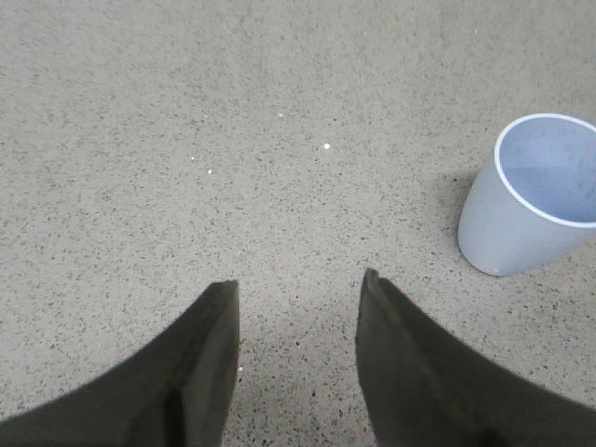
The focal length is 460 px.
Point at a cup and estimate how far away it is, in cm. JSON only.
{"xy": [528, 211], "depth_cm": 24.3}
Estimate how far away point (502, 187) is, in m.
0.250
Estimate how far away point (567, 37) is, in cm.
46.9
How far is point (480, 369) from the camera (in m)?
0.074
